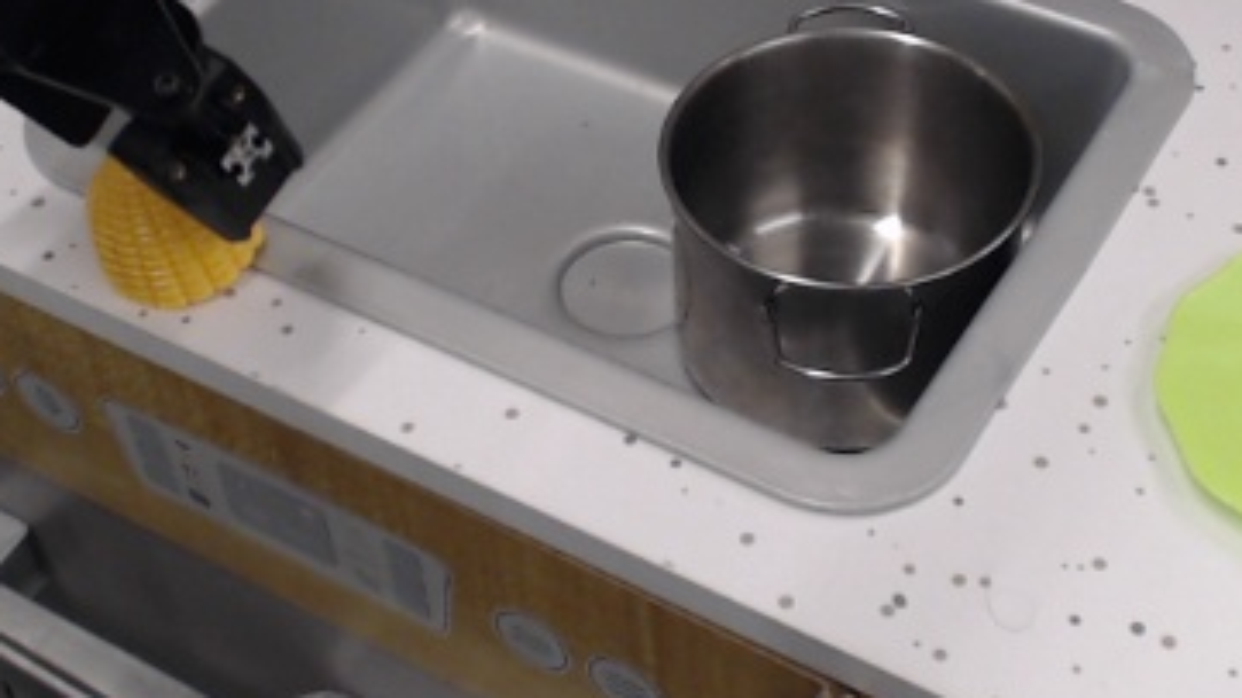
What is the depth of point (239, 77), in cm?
42.2
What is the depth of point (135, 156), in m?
0.416
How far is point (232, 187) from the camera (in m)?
0.448
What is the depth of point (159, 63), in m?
0.403
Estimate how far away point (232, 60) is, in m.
0.419
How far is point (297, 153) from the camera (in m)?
0.455
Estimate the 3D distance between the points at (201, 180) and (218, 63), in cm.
2.5
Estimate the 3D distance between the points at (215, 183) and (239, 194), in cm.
2.2
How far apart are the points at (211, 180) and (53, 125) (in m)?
0.071
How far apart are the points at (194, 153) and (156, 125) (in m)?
0.010
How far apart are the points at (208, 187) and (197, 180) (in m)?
0.004
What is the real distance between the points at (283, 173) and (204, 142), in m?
0.046
